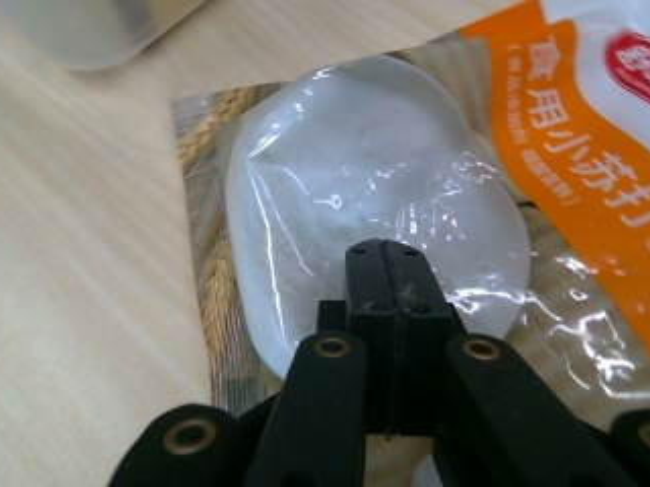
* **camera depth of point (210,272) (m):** 0.139
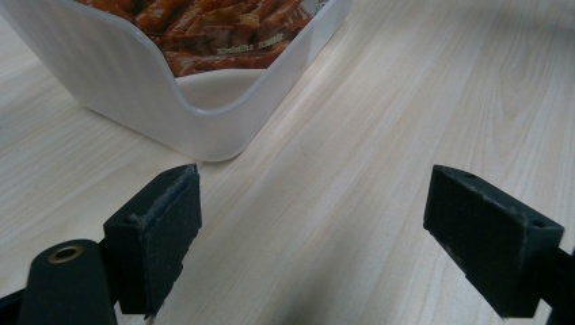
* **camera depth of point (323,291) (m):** 0.141
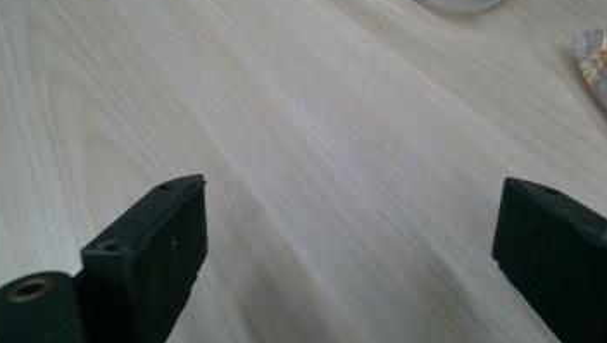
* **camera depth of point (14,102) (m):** 0.155
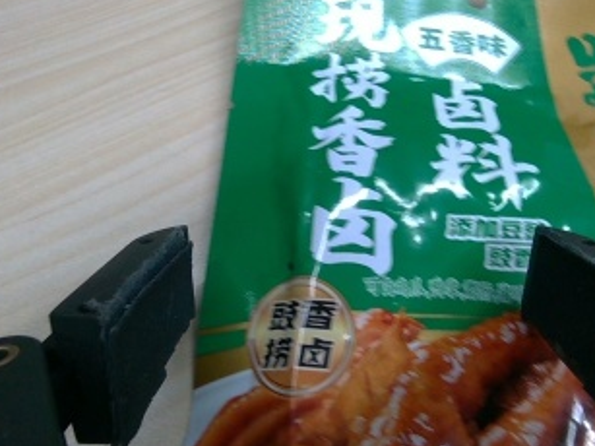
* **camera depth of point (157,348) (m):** 0.076
